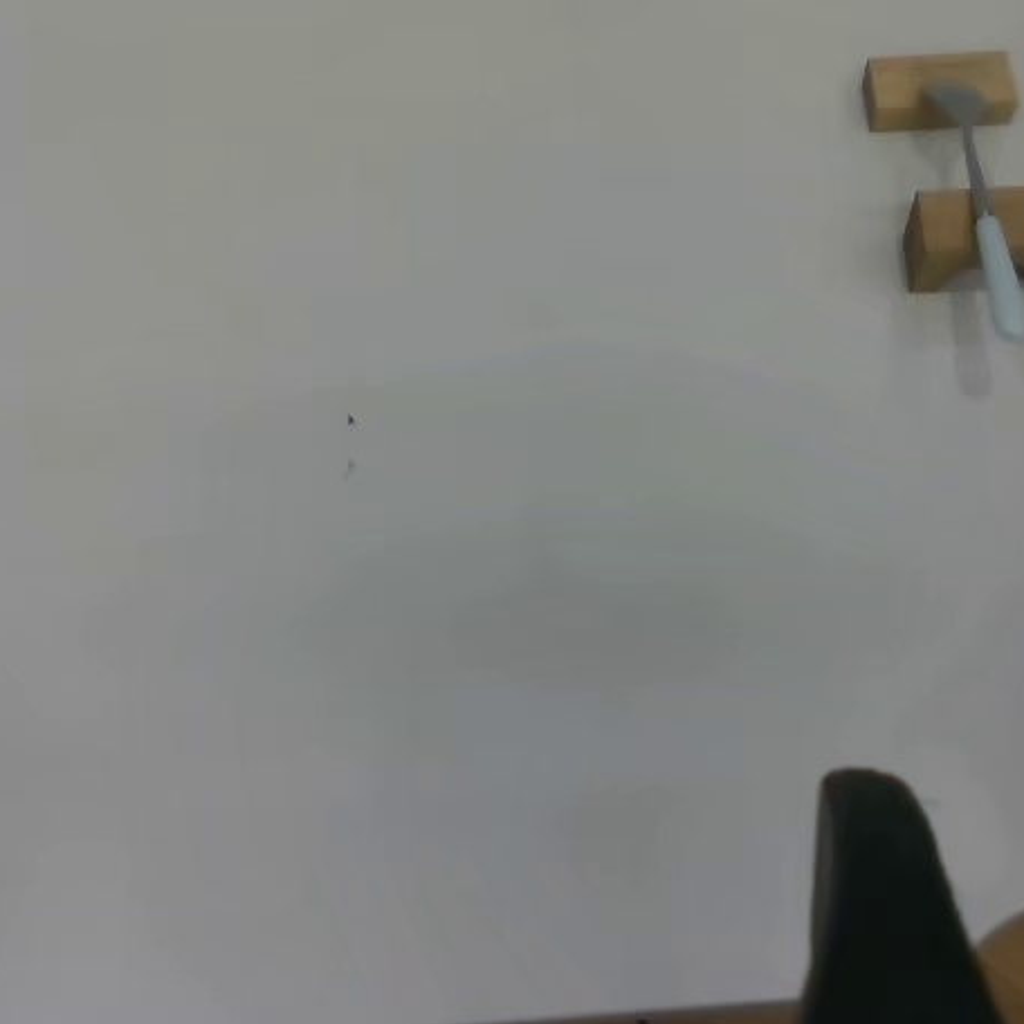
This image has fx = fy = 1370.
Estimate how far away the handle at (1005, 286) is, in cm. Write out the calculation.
Real size: about 5.1 cm
Edges: (992, 213), (1015, 339)
Size in pixels = sqrt((1015 - 992)^2 + (339 - 213)^2) = 128 px
Depth = focal length * real size / size in pixels = 1370 * 5.1 / 128 = 54.6 cm
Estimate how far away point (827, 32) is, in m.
0.63
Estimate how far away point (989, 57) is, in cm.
60.0
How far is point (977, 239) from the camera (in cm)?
53.4
